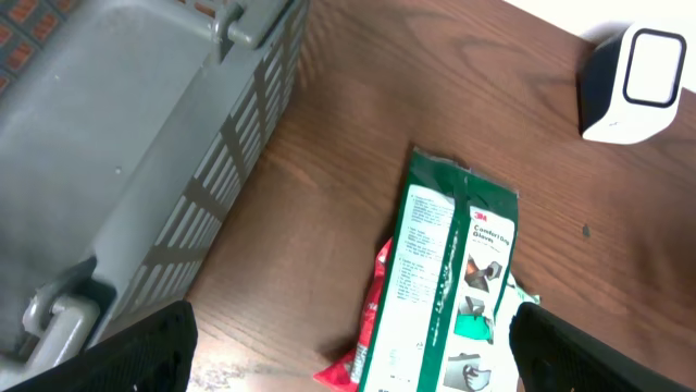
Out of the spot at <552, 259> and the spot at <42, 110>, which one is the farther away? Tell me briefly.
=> the spot at <552, 259>
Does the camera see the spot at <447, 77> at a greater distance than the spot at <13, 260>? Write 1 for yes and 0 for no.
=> 1
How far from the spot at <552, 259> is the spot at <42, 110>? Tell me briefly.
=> Straight line: 587 mm.
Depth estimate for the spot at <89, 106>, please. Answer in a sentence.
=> It's about 368 mm away.
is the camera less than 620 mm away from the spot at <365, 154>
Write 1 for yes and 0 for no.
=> 1
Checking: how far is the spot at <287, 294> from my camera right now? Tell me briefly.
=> About 367 mm from the camera.
